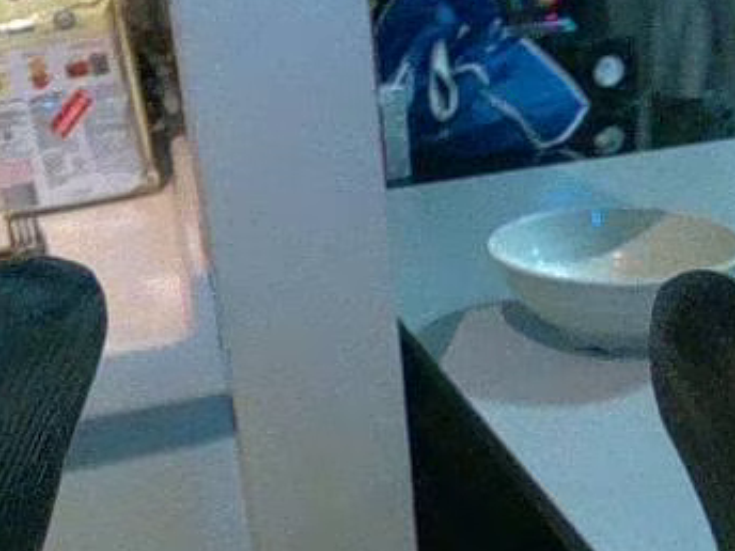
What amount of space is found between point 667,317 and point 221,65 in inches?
12.53

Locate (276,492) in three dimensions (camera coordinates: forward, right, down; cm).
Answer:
(47.4, -5.0, 11.7)

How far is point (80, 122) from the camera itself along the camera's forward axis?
70.5 cm

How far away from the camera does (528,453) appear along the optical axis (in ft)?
1.571

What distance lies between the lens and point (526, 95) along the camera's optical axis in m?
1.151

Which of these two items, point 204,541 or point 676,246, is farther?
point 676,246

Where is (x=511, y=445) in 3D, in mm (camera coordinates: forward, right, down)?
(488, 79, 93)

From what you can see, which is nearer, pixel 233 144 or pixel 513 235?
pixel 233 144

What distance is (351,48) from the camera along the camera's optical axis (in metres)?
0.396

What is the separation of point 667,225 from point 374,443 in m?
0.287

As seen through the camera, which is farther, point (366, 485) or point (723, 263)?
point (723, 263)

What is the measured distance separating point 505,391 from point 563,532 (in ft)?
0.398

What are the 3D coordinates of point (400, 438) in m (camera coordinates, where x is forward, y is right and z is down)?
(0.479, 0.017, 0.088)

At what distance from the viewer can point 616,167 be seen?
1017mm

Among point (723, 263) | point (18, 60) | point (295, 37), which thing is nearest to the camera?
point (295, 37)

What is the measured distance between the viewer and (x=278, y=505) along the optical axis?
1.567 ft

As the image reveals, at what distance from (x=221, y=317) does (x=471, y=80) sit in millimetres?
765

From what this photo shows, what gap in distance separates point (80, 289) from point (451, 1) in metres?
1.101

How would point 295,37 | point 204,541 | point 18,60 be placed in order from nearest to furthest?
point 295,37
point 204,541
point 18,60

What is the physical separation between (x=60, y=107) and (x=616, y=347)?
1.545ft

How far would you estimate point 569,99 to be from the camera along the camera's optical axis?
3.884ft

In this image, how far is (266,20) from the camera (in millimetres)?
383

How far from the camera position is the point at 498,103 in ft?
3.707
